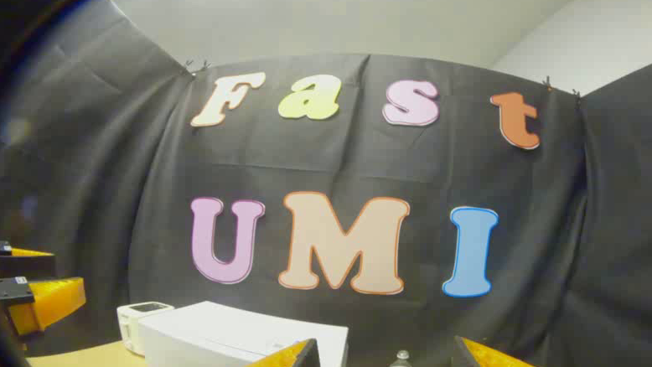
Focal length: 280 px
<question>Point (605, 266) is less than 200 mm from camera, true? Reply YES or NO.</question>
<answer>NO</answer>
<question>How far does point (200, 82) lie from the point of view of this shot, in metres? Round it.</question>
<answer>1.08</answer>
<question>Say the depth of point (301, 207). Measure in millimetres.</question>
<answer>811</answer>
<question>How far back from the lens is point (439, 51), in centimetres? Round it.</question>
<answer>189</answer>
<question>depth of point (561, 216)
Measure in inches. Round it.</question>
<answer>24</answer>
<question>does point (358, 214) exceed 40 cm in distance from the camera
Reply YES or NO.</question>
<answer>YES</answer>
